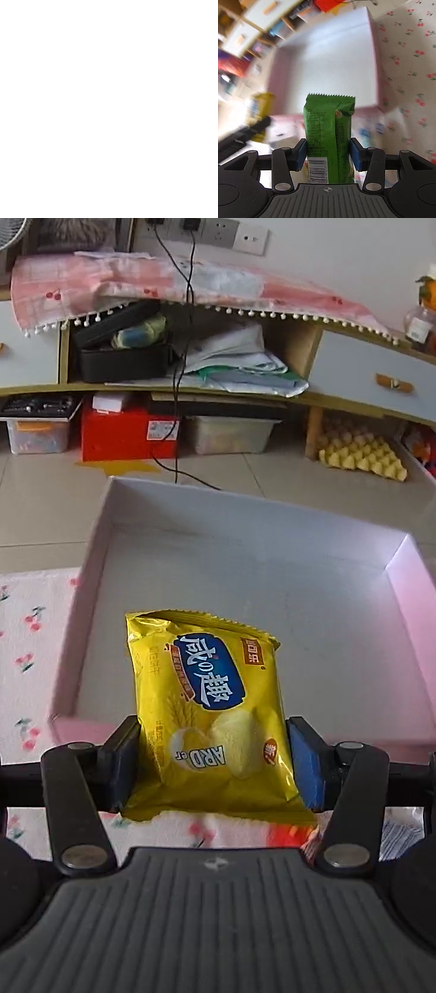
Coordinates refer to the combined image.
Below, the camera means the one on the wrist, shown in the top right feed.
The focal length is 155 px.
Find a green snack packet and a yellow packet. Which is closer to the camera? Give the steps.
Green snack packet: pixel (329, 127), depth ≈ 11.7 cm
Yellow packet: pixel (264, 102), depth ≈ 23.8 cm
Depths: 11.7 < 23.8
Closer: green snack packet
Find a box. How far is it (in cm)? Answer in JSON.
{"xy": [328, 61], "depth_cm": 30.3}
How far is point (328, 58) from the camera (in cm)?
30.5
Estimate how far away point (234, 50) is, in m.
1.073
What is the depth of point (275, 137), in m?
0.324
